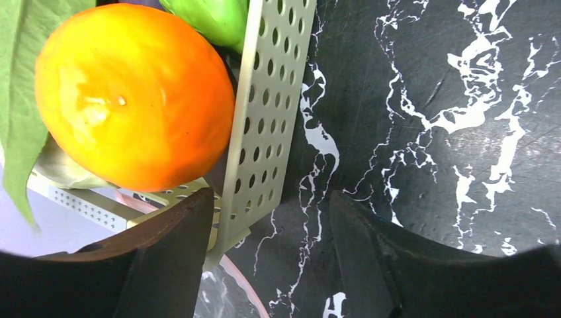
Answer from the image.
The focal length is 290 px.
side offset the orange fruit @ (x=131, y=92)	left by 5.0 cm
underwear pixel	not in the image
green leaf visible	1
